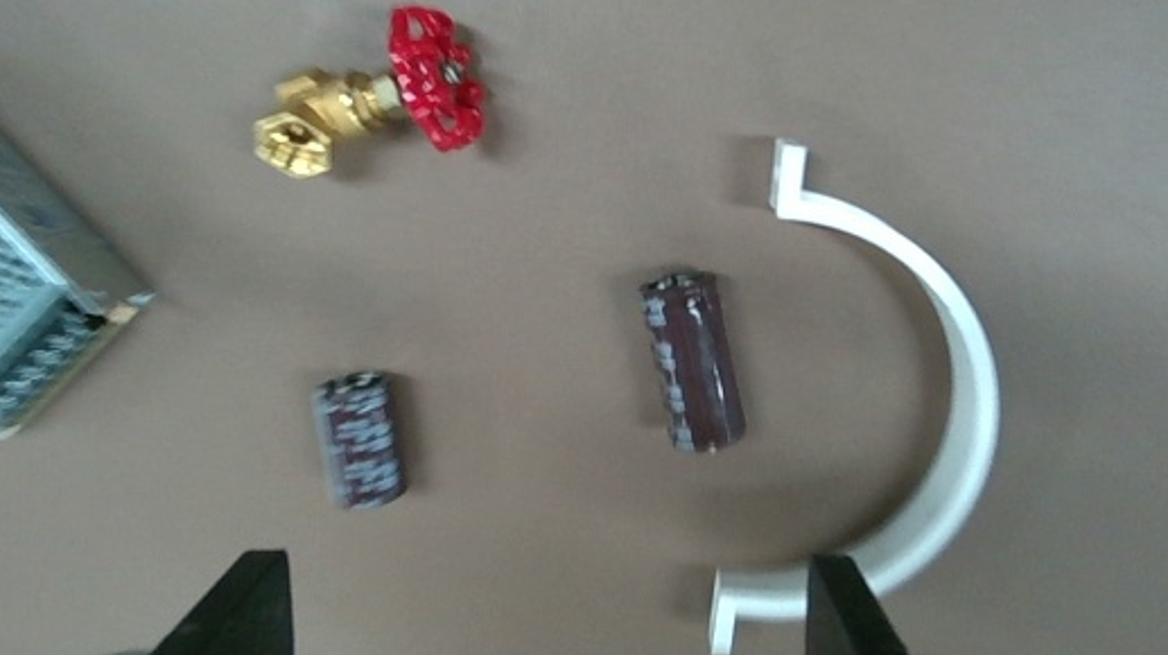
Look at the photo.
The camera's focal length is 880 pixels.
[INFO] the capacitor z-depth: 322 mm
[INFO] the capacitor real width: 27 mm
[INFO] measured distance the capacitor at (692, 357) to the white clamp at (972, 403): 104 mm
